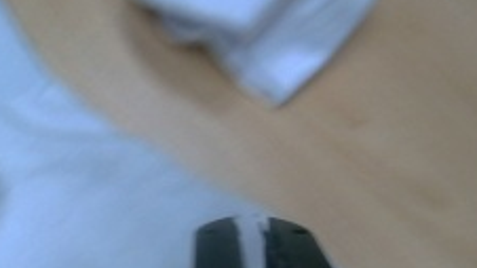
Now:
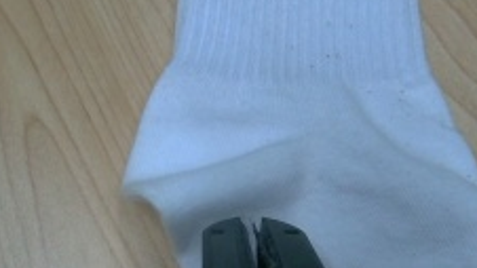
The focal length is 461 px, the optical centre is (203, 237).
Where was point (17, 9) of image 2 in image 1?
out of view
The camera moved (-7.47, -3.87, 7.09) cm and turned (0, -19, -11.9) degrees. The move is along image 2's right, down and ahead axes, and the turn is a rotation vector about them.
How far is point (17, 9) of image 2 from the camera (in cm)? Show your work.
In image 1: out of view, so can't triangulate
Estimated depth ≈ 14.8 cm
